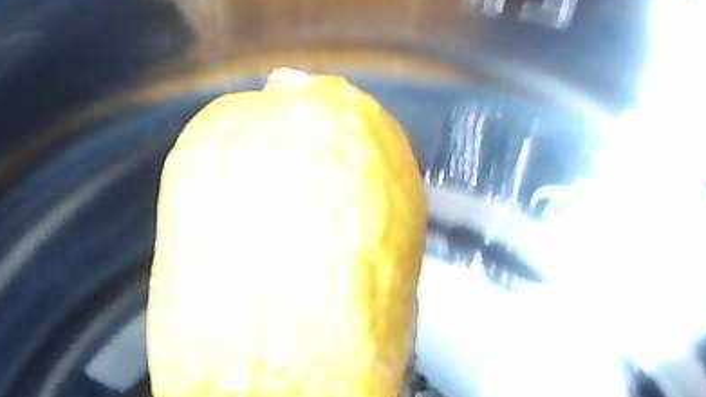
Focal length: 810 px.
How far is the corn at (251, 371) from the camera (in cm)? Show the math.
Real span ≈ 3.3 cm
Opposite edges: (149, 366), (403, 379)
Apparent span = √((403 − 149)² + (379 − 366)²) = 254 px
Distance = focal length × real span / apparent span = 810 × 3.3 / 254 = 10.5 cm
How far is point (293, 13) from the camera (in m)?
0.125
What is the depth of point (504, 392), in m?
0.141
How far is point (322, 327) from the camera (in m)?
0.101
